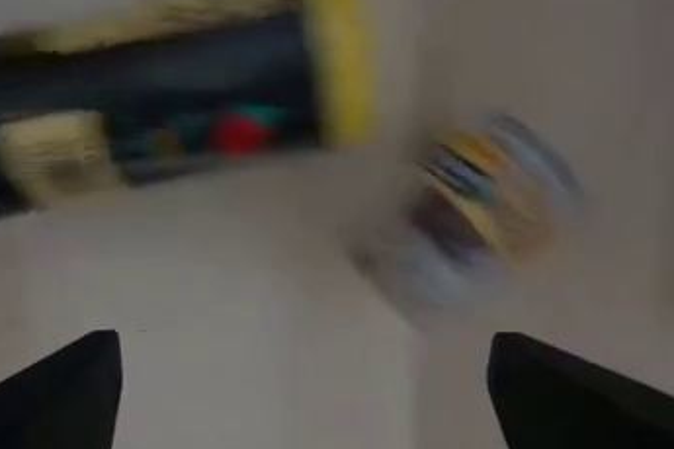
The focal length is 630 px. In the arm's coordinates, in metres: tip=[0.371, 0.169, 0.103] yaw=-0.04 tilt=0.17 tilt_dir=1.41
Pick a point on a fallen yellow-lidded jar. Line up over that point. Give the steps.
Fallen yellow-lidded jar: pixel (153, 81)
Spot straight below the gripper: (271, 249)
Offset right in the image ≈ -0.031 m
Offset up in the image ≈ 0.050 m
Image right, in the arm's axes = (cos(yaw), sin(yaw)) = (cos(-0.04), sin(-0.04)) = (0.999, -0.040)
Image up, in the arm's axes = (-sin(yaw), cos(yaw)) = (0.040, 0.999)
Move = offset right · image right + offset up · image up = -0.031 · (0.999, -0.040) + 0.050 · (0.040, 0.999) = (-0.029, 0.051) m
Target = tip + move = (0.371, 0.169) + (-0.029, 0.051) = (0.342, 0.220) m
Length of the move = √((-0.029)² + 0.051²) = 0.059 m
Lined up already (within 0.02 m)? 0.059 ≥ 0.02, so no
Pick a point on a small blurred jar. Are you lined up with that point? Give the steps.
Small blurred jar: pixel (473, 215)
Spot straight below the gripper: (271, 249)
Offset right in the image ≈ 0.052 m
Offset up in the image ≈ 0.016 m
Image right, in the arm's axes = (cos(yaw), sin(yaw)) = (cos(-0.04), sin(-0.04)) = (0.999, -0.040)
Image up, in the arm's axes = (-sin(yaw), cos(yaw)) = (0.040, 0.999)
Move = offset right · image right + offset up · image up = 0.052 · (0.999, -0.040) + 0.016 · (0.040, 0.999) = (0.053, 0.014) m
Target = tip + move = (0.371, 0.169) + (0.053, 0.014) = (0.424, 0.183) m
Length of the move = √(0.053² + 0.014²) = 0.055 m
Lined up (within 0.02 m)? 0.055 ≥ 0.02, so no
